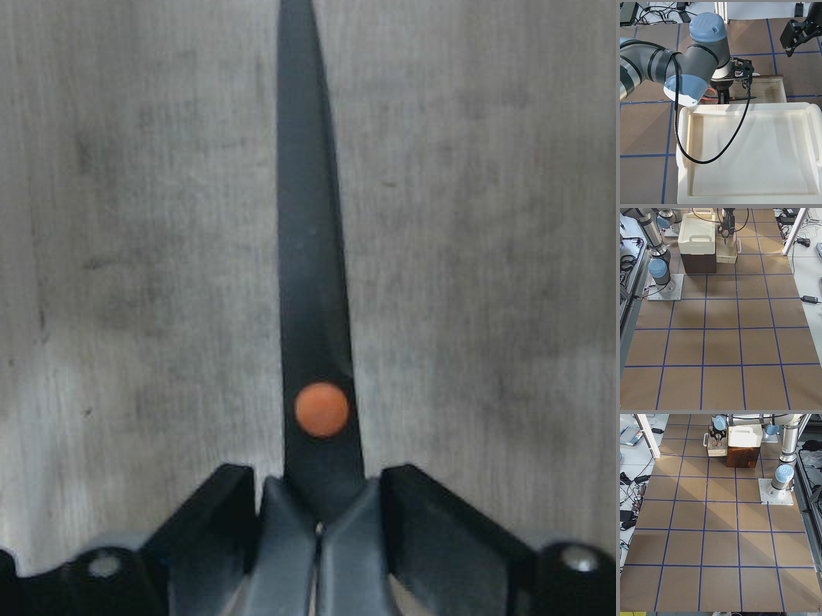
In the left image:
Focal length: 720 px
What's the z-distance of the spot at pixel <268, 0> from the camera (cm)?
Approx. 19.1 centimeters
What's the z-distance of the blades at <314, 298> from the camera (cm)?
Approx. 14.2 centimeters
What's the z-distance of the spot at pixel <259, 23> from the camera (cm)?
Approx. 19.1 centimeters
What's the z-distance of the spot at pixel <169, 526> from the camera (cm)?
Approx. 11.6 centimeters
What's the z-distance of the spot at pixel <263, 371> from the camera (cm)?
Approx. 20.3 centimeters
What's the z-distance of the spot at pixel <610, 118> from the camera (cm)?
Approx. 19.7 centimeters
